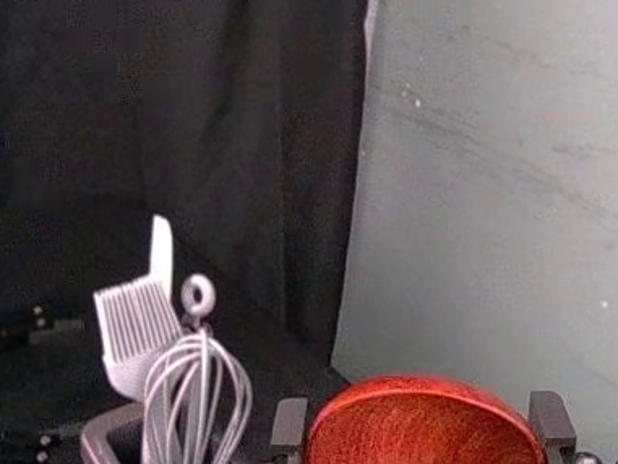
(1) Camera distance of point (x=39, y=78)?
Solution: 30.5 inches
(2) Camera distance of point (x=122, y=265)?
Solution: 30.4 inches
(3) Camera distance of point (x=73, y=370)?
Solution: 23.8 inches
